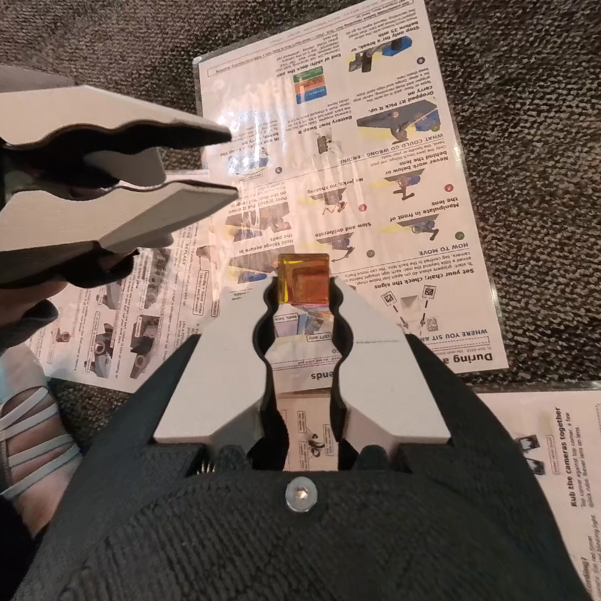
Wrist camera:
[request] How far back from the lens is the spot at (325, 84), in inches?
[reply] 12.9
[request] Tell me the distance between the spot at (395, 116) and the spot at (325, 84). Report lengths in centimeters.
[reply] 9.4
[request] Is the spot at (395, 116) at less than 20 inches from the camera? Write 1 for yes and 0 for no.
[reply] 1
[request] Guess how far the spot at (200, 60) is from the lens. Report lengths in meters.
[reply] 0.375
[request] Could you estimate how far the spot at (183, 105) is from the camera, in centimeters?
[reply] 37.2
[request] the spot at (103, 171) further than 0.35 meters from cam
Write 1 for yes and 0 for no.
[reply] 0
